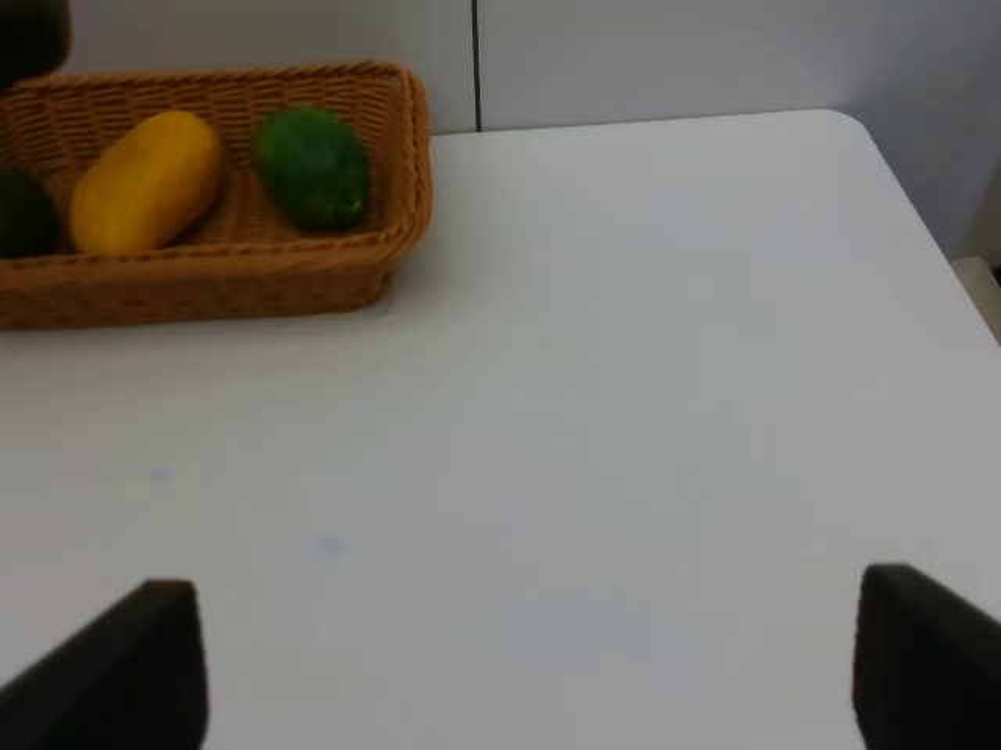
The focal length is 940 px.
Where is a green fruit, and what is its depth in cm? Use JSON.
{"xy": [310, 157], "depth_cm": 55.8}
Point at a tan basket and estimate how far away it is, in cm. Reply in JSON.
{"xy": [241, 264], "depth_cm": 48.9}
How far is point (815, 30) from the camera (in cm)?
65.1
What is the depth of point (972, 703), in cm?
10.0
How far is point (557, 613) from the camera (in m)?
0.409
